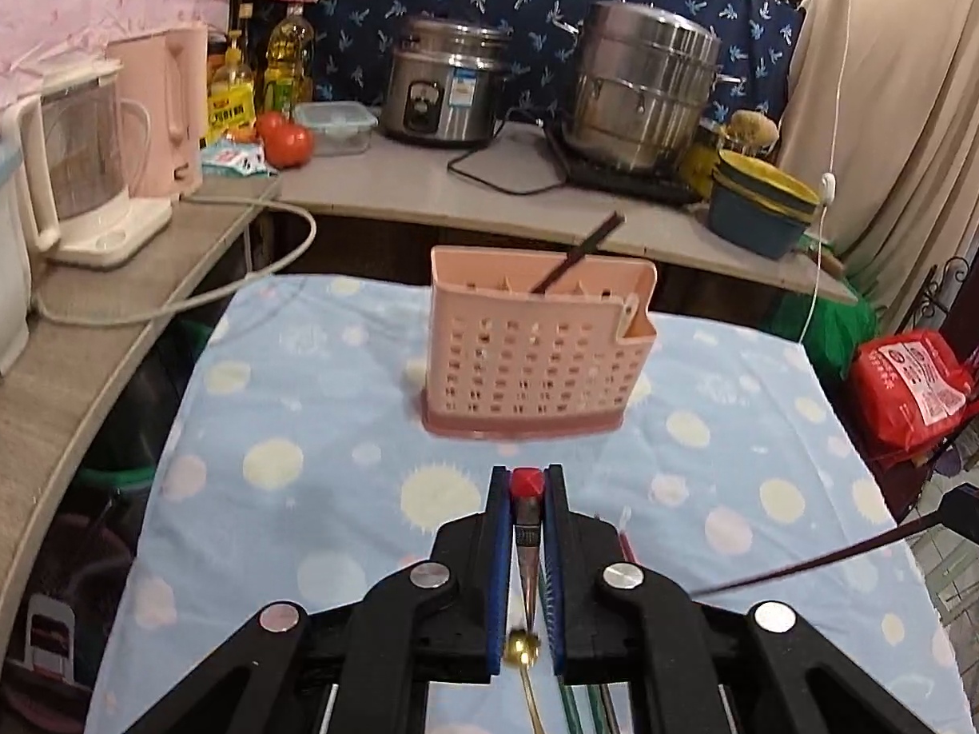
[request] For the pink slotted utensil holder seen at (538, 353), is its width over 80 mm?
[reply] yes
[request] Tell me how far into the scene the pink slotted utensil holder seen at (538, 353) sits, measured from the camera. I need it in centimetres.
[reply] 37.3 cm
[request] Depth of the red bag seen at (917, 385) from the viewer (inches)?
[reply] 35.1 in
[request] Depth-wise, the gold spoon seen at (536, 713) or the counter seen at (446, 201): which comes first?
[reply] the gold spoon
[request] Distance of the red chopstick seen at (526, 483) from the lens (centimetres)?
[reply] 11.7 cm
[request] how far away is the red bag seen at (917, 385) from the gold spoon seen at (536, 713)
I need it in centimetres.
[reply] 113.6 cm
